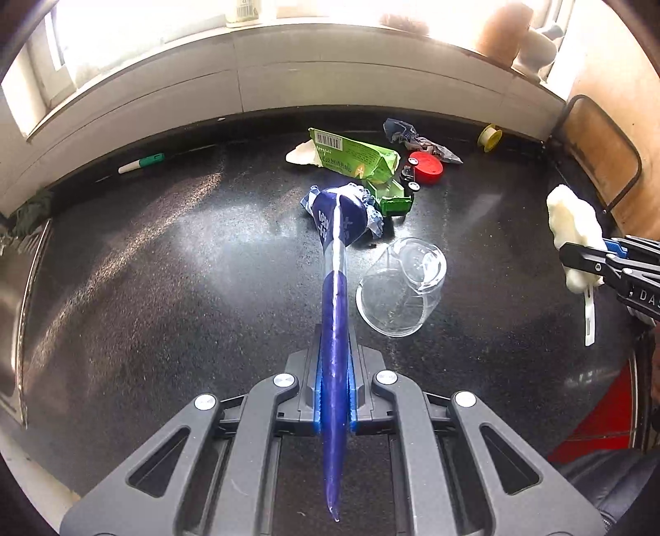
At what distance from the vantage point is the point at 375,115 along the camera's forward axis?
1.093 feet

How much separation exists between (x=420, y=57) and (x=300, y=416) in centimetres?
41.7

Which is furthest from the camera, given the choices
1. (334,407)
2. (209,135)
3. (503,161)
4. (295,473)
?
(503,161)

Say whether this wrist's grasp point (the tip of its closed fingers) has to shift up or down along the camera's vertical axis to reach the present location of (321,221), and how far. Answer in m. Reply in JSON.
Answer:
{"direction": "up", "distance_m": 0.065}

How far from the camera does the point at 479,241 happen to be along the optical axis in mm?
273

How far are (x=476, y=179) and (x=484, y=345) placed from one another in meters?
0.25

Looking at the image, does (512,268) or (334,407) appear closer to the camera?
(334,407)

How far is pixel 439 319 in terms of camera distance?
226mm

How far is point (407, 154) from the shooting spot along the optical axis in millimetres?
336

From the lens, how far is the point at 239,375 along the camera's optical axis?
0.629 ft

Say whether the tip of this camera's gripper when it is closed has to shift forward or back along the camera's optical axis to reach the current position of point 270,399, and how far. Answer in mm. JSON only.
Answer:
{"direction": "back", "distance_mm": 64}

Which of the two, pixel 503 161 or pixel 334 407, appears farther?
pixel 503 161

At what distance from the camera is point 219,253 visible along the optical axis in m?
0.24

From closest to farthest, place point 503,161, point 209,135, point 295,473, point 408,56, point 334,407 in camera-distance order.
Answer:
point 334,407
point 295,473
point 408,56
point 209,135
point 503,161

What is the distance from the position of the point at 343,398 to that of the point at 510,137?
56.0cm

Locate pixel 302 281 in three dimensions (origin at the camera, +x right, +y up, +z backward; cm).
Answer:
(-2.6, -1.3, -23.5)

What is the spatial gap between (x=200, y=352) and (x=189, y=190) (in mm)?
207

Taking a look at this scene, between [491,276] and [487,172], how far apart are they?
20.7cm

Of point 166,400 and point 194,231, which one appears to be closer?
point 166,400

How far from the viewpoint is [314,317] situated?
22.1cm

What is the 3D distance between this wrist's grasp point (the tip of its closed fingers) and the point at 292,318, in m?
0.10

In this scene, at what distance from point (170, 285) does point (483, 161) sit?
0.49 metres

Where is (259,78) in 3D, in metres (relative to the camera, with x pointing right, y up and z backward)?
(-0.097, 0.257, -0.263)

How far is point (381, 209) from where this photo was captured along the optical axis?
0.809 ft

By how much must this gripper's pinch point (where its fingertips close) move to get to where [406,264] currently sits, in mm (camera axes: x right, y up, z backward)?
(53, 37, -43)

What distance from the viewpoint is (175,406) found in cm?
17.0

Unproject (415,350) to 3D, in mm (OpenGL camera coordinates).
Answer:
(76, -75, -212)
